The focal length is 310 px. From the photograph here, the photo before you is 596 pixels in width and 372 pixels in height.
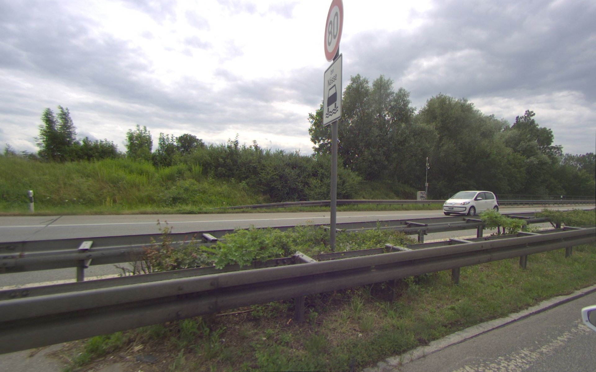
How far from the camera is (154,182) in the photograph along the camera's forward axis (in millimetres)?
19720

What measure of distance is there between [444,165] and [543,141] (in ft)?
146

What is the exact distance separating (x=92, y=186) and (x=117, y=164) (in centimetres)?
291

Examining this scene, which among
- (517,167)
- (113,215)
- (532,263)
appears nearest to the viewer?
(532,263)

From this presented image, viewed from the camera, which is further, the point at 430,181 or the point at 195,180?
the point at 430,181

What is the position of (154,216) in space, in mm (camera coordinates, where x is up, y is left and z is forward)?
(-1123, 5955, 12477)

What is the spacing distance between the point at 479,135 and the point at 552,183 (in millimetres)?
32370

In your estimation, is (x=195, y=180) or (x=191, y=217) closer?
(x=191, y=217)

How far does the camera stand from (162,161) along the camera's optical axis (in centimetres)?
2260

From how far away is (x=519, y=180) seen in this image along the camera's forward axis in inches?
1955

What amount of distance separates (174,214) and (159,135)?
41.3ft

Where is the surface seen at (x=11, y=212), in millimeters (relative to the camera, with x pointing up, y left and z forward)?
(-932, 11326, 11989)

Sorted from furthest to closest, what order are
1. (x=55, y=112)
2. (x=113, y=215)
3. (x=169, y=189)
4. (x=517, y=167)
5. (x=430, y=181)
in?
(x=517, y=167)
(x=430, y=181)
(x=55, y=112)
(x=169, y=189)
(x=113, y=215)

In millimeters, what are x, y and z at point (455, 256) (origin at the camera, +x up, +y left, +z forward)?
(-861, -2026, 3985)

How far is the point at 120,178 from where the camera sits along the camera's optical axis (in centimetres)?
1827

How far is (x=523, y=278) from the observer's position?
4.96 meters

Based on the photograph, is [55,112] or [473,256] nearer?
[473,256]

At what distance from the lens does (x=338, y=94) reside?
382cm

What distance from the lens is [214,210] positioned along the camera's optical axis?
52.9 feet

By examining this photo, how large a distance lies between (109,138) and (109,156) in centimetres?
149

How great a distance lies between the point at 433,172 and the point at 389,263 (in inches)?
1637

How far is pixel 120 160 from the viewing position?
20.4m

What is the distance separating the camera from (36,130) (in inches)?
811
